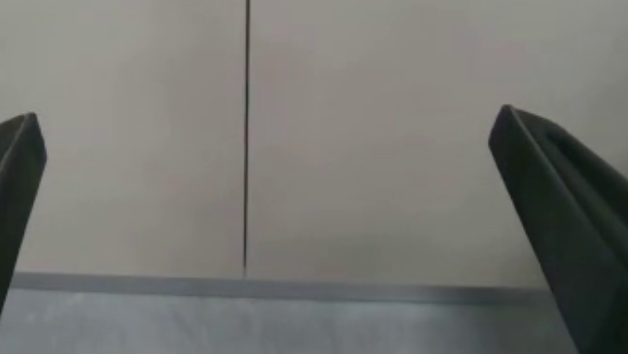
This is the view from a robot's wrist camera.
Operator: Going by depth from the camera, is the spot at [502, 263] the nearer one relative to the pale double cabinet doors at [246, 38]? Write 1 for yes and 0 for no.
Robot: 0
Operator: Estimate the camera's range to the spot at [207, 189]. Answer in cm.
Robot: It's 61.5 centimetres away.
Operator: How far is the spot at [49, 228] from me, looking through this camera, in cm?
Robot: Roughly 64.2 centimetres from the viewpoint.
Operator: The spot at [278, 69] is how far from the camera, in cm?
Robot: It's 52.0 centimetres away.
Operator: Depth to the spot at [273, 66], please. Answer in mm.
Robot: The spot at [273, 66] sits about 517 millimetres away.
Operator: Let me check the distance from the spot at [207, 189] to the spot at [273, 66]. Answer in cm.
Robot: Just about 16.5 centimetres.
